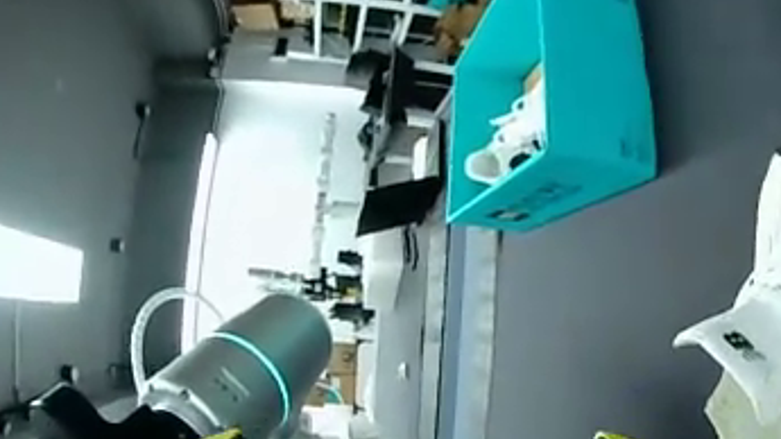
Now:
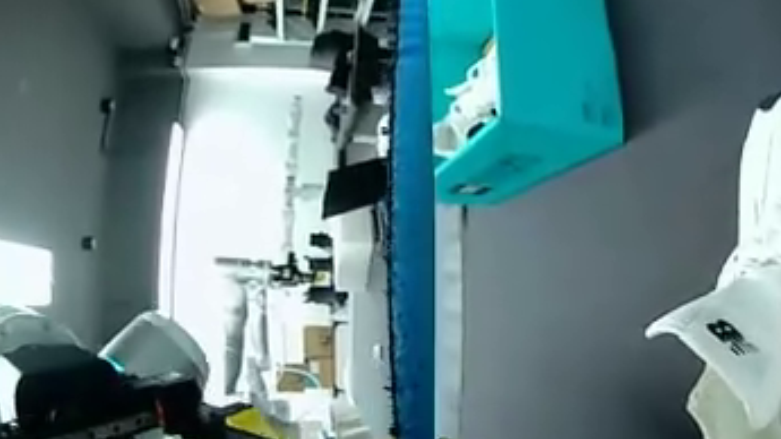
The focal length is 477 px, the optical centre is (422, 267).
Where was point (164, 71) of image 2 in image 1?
[199, 81]
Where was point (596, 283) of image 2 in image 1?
[625, 307]
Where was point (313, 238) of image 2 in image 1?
[341, 255]
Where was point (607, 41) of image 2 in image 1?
[643, 81]
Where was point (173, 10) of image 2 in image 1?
[211, 20]
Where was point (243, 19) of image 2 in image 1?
[280, 33]
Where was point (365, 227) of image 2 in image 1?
[396, 247]
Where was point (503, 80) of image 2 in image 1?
[549, 114]
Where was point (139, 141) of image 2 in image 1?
[172, 149]
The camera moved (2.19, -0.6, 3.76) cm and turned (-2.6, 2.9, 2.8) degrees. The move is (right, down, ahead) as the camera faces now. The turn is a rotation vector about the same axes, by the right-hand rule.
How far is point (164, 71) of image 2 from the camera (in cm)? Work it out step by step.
Match in image 1: (199, 81)
Lens distortion: too large to triangulate
Depth by eye ≈ 423.5 cm
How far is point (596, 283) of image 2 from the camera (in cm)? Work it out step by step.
Match in image 1: (625, 307)
Lens distortion: too large to triangulate
Depth by eye ≈ 48.3 cm
